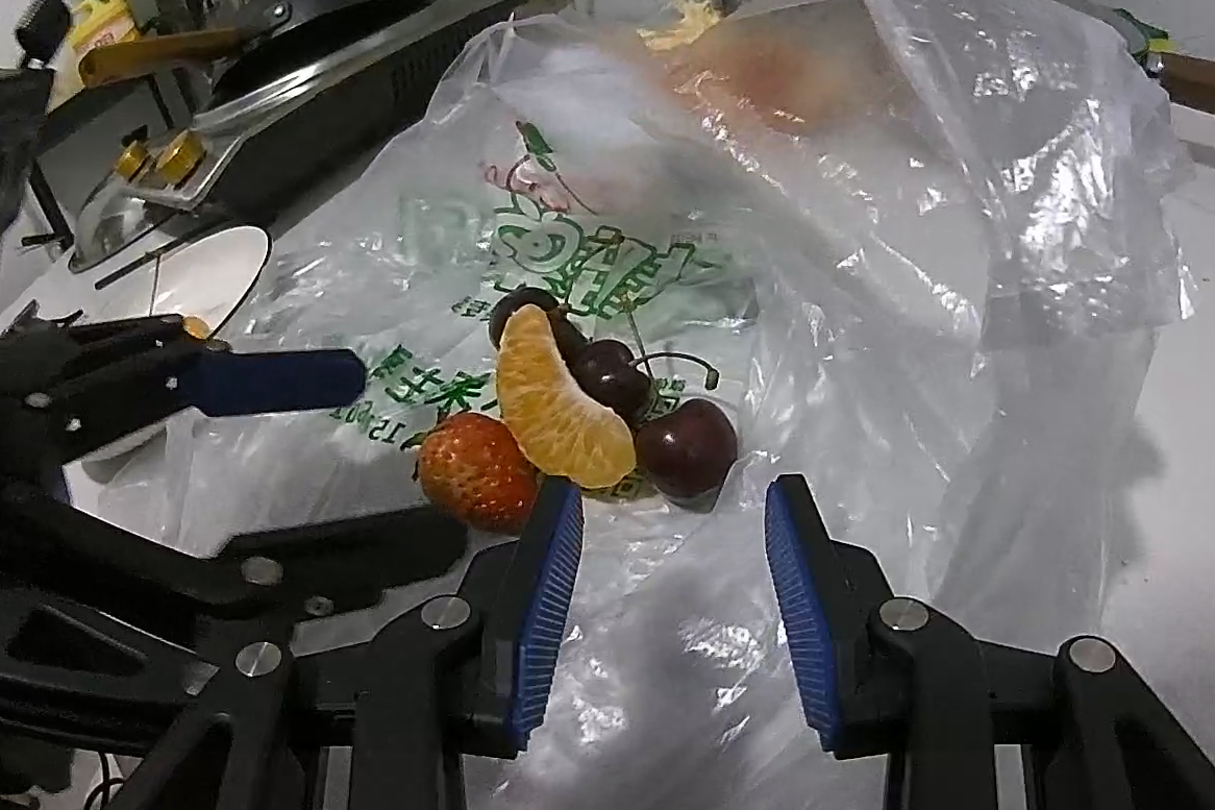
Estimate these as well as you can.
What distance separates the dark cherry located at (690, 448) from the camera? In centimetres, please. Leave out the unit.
16.6
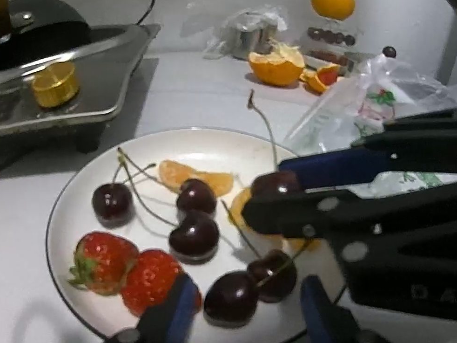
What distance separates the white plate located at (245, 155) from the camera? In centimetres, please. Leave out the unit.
22.7
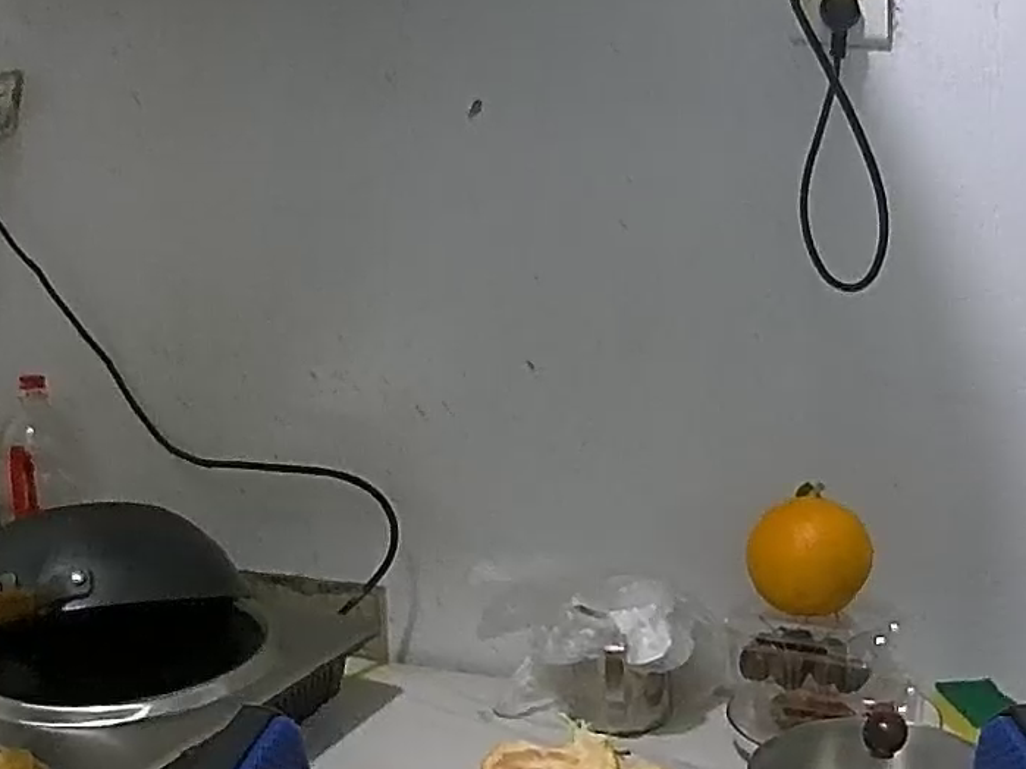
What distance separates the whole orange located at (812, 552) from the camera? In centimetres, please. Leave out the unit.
63.9
